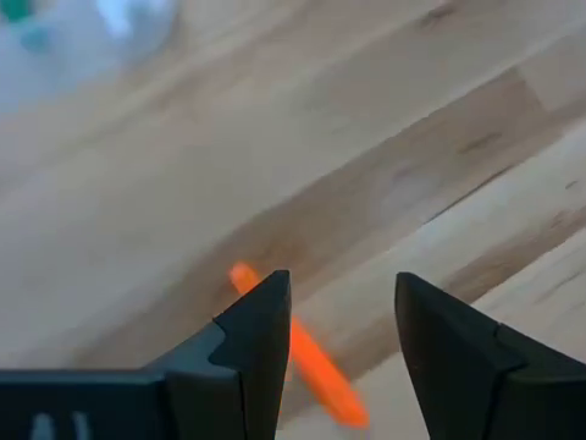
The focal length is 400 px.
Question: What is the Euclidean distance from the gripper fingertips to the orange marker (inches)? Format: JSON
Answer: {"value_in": 3.3}

